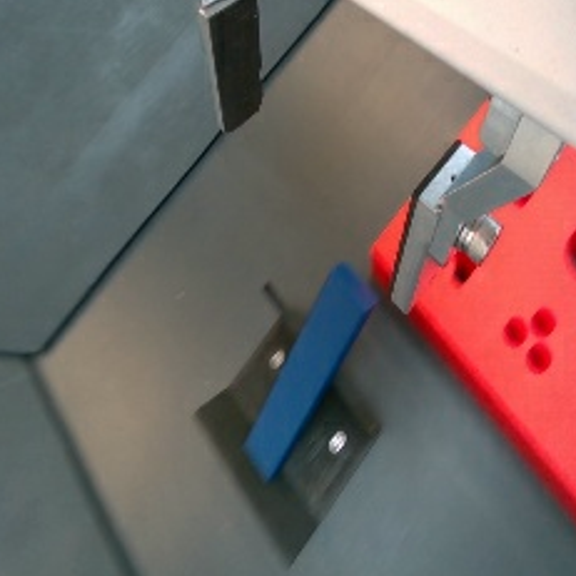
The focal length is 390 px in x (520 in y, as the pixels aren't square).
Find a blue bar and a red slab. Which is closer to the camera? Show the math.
Blue bar: pixel (345, 302), depth ≈ 26.0 cm
Red slab: pixel (534, 332), depth ≈ 29.2 cm
Depths: 26.0 < 29.2
Answer: blue bar
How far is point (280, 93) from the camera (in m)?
0.438
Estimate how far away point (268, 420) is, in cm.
31.2
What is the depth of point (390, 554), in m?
0.312
